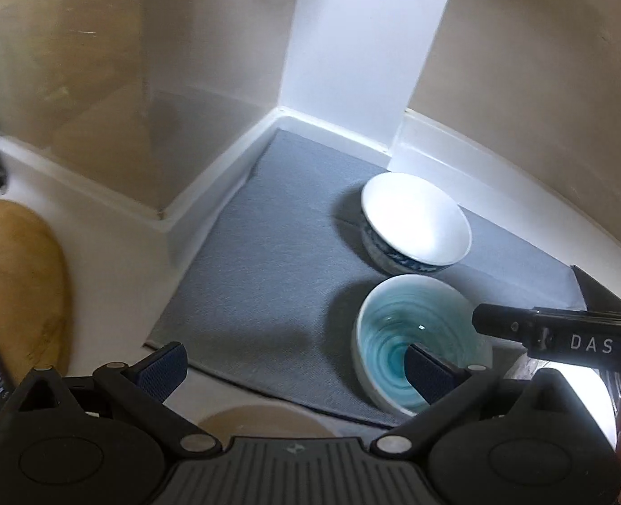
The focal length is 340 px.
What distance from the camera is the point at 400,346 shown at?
0.877ft

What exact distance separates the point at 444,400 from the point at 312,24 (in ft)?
1.139

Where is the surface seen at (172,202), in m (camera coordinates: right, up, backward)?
(-0.108, 0.040, -0.248)

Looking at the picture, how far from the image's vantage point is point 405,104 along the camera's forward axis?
0.327 metres

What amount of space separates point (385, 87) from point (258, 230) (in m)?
0.200

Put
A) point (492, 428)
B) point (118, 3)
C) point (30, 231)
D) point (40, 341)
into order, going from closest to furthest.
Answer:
1. point (492, 428)
2. point (118, 3)
3. point (40, 341)
4. point (30, 231)

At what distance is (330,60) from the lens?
31.5cm

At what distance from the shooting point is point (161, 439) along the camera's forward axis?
59 mm

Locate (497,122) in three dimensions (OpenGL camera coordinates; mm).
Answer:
(278, 194, -420)

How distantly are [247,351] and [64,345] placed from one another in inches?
5.89

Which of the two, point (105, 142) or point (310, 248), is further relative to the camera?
point (310, 248)

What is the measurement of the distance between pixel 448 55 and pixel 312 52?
20.9 centimetres

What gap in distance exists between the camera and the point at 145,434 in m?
0.057

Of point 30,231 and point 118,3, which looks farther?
point 30,231

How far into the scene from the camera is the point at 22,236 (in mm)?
236

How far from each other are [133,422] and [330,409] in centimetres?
18.7

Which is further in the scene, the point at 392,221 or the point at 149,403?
the point at 392,221

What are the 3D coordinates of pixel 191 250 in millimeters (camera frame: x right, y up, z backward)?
(-103, 2, -280)

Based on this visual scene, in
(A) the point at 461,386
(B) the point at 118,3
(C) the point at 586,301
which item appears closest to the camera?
(A) the point at 461,386

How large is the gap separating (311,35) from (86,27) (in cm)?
23.6

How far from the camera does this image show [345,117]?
362 millimetres

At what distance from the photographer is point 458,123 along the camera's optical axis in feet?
1.468

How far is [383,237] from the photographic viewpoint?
26.7 cm
